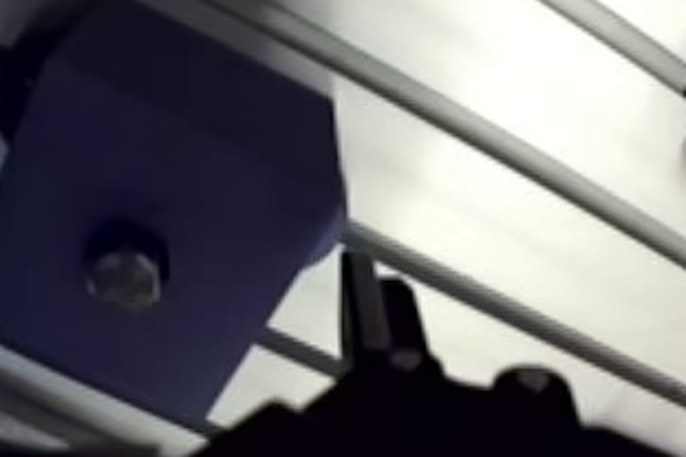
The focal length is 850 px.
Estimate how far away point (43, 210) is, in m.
0.19
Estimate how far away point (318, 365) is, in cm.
30.2
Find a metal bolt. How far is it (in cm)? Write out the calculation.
Location: (120, 272)
Endpoints: (89, 279), (159, 279)
Apparent span = 159 - 89 = 70 px
Physical span ~ 1.7 cm
Depth = focal length * physical span / apparent span = 850 * 1.7 / 70 = 20.6 cm
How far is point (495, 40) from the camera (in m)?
0.25
